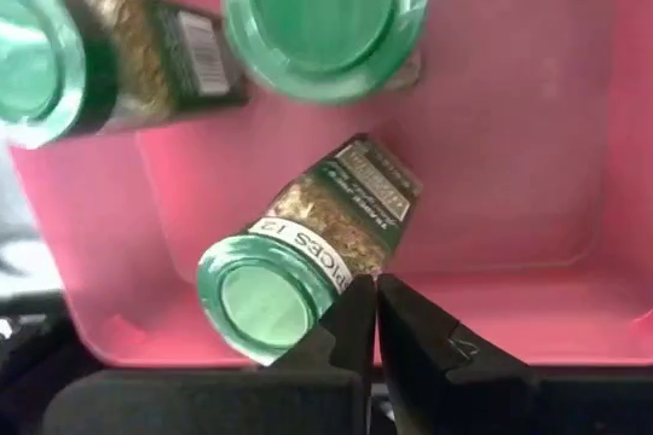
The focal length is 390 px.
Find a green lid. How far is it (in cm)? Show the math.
Pixel: (324, 47)
Edge pixels: (235, 51), (410, 51)
Apparent span = 410 - 235 = 175 px
True span ≈ 4.0 cm
Distance from the camera = focal length · true span / apparent span = 390 · 4.0 / 175 = 8.9 cm
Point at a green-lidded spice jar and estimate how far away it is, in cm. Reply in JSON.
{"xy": [276, 272], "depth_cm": 10.7}
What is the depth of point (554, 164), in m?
0.190
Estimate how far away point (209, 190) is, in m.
0.229
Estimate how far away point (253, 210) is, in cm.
22.8
